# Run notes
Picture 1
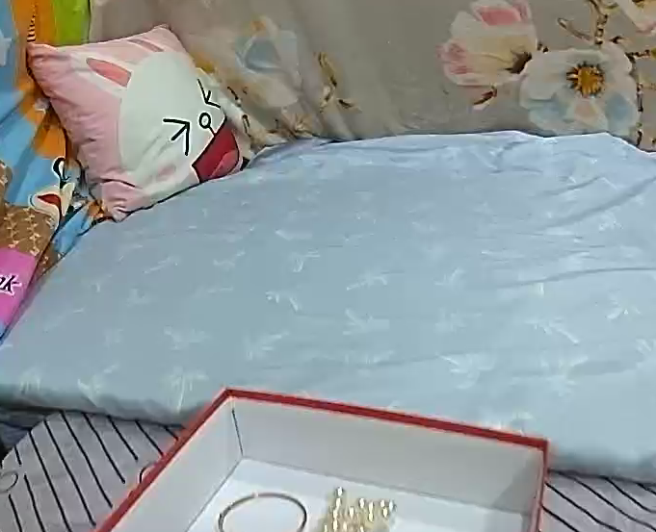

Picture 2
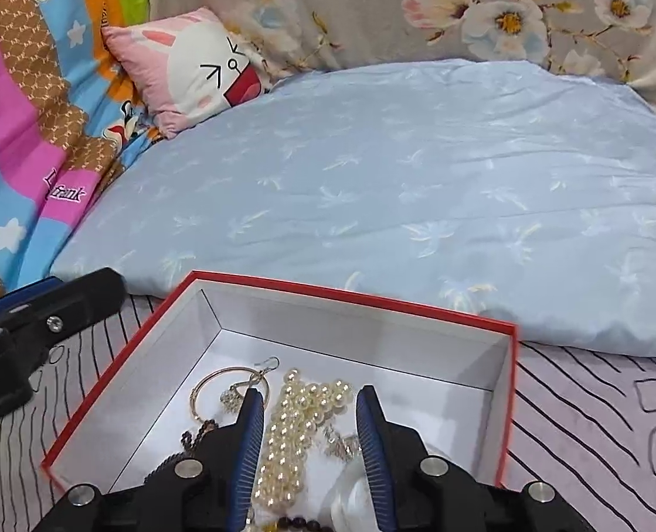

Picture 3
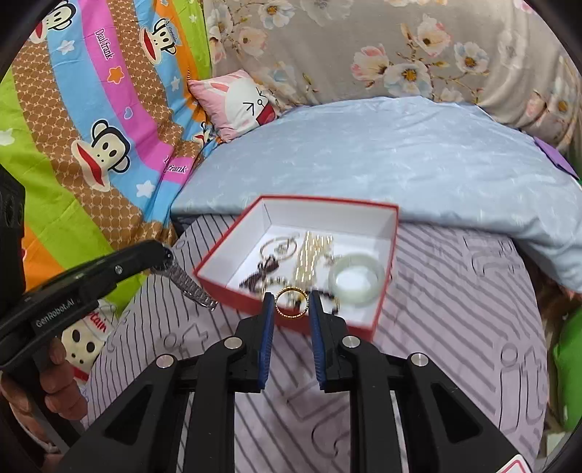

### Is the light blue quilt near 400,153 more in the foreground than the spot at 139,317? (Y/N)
N

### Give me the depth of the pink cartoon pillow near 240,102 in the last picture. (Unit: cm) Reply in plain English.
The range from the camera to the pink cartoon pillow near 240,102 in the last picture is 83.0 cm.

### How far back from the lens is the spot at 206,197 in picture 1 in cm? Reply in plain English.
The spot at 206,197 in picture 1 sits 100.5 cm from the camera.

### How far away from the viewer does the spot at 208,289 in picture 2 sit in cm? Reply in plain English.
The scene depth at the spot at 208,289 in picture 2 is 27.0 cm.

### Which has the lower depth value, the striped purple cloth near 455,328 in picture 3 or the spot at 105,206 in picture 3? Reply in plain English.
From the camera's viewpoint, the closer of the striped purple cloth near 455,328 in picture 3 and the spot at 105,206 in picture 3 is the striped purple cloth near 455,328 in picture 3.

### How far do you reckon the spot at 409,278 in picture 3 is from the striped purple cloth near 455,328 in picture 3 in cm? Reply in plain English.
From the spot at 409,278 in picture 3 to the striped purple cloth near 455,328 in picture 3 it is 9.3 cm.

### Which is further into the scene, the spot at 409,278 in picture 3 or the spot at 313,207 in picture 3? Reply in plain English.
Depth comparison of the spot at 409,278 in picture 3 and the spot at 313,207 in picture 3: the farther is the spot at 313,207 in picture 3.

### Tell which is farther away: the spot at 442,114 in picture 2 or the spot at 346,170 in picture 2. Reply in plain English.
Out of the spot at 442,114 in picture 2 and the spot at 346,170 in picture 2, the one further from the camera is the spot at 442,114 in picture 2.

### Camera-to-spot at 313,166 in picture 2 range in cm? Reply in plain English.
The scene depth at the spot at 313,166 in picture 2 is 45.2 cm.

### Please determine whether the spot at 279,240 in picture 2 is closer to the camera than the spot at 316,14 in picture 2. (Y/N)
Y

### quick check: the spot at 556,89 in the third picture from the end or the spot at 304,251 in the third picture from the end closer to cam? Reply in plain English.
Of the spot at 556,89 in the third picture from the end and the spot at 304,251 in the third picture from the end, the camera is closer to the spot at 304,251 in the third picture from the end.

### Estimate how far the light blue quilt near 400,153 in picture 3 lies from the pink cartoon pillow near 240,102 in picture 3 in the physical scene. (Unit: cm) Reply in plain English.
A straight line from the pink cartoon pillow near 240,102 in picture 3 to the light blue quilt near 400,153 in picture 3 would be 73.4 cm long.

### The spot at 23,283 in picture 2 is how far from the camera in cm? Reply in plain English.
As far as I can tell, the spot at 23,283 in picture 2 is 37.3 cm from the camera.

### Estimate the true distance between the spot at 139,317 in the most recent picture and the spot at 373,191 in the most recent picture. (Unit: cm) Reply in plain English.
From the spot at 139,317 in the most recent picture to the spot at 373,191 in the most recent picture it is 47.0 cm.

